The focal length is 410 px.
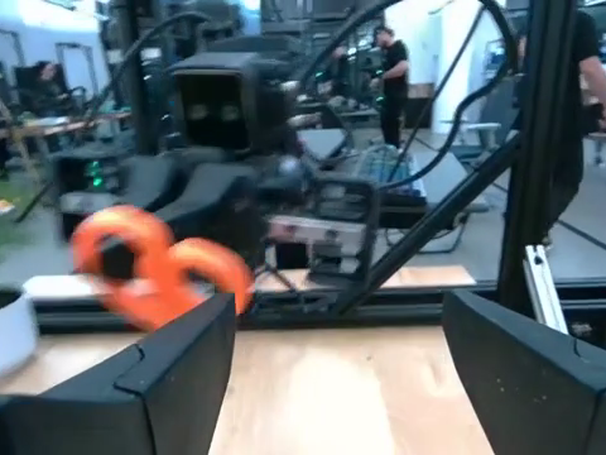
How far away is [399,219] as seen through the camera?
2.583 ft

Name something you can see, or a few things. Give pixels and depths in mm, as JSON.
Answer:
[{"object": "orange scissors", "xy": [150, 269], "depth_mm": 128}]

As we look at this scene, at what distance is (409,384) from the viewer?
420mm

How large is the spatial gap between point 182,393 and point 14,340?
50.0cm

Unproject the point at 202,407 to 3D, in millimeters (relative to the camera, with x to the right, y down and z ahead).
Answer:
(-20, 36, 80)

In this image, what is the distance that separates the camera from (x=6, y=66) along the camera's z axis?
419.5 centimetres

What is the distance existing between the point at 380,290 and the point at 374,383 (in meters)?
0.17

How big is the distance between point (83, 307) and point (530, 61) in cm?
63.1

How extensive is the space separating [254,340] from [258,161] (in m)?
0.34

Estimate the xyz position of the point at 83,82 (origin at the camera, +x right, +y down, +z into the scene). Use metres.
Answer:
(-2.577, -1.698, 4.753)

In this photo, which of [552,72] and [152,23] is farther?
[152,23]

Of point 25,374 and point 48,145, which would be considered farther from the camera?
point 48,145

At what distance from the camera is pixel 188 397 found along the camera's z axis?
2.88 inches

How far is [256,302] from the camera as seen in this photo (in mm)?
554

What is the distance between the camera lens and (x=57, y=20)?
4505 millimetres

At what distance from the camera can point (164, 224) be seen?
15.7 cm

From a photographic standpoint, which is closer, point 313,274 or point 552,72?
point 313,274

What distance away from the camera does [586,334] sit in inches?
20.67
